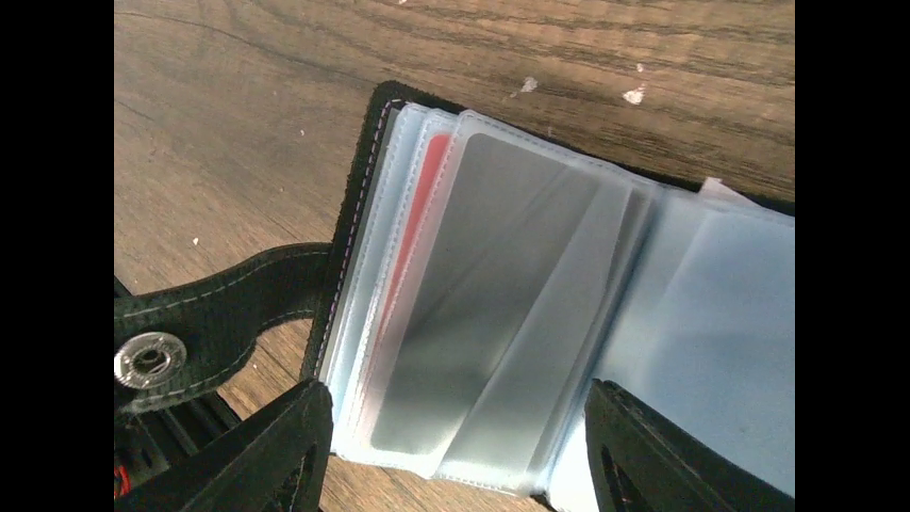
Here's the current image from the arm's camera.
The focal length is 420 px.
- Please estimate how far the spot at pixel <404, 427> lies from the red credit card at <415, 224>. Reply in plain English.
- About 53 mm, straight-line.
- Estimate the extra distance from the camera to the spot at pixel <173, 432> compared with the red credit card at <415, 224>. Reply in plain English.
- The gap is 161 mm.
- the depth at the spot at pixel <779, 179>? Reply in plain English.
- The camera is 100 mm from the spot at pixel <779, 179>.
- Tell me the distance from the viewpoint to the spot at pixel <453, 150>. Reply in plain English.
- Estimated at 92 mm.
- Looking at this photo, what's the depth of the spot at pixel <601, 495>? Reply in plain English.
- Its depth is about 89 mm.
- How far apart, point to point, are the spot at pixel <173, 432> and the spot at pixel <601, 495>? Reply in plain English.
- Around 271 mm, point to point.
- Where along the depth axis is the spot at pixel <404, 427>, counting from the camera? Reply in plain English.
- About 106 mm.
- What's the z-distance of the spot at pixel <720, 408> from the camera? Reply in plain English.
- Approximately 98 mm.
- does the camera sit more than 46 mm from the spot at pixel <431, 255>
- Yes.
